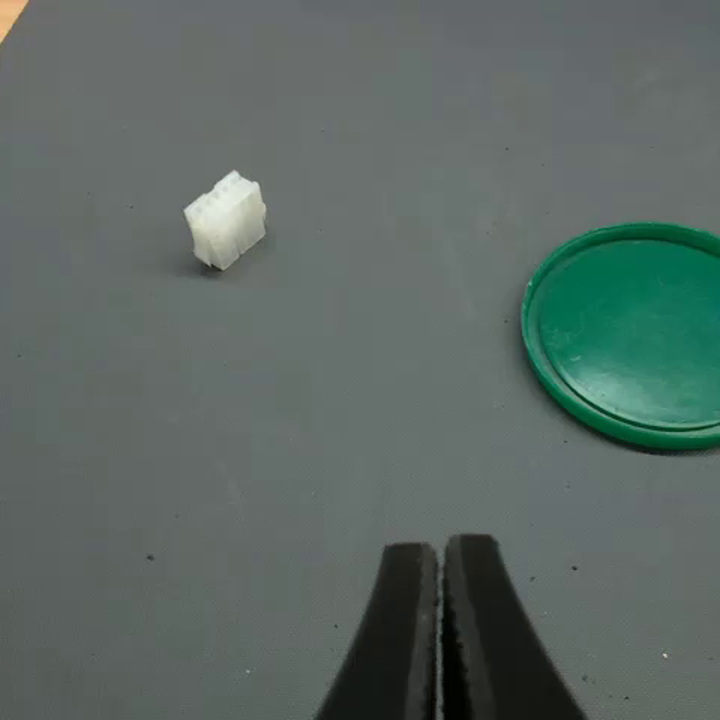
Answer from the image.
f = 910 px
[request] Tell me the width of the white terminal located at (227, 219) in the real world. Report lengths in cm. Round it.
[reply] 3 cm
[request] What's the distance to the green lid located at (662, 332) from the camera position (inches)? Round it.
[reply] 11 in
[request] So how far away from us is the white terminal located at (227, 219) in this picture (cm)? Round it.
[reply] 32 cm
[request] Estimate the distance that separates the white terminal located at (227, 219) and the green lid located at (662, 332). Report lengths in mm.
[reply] 151 mm
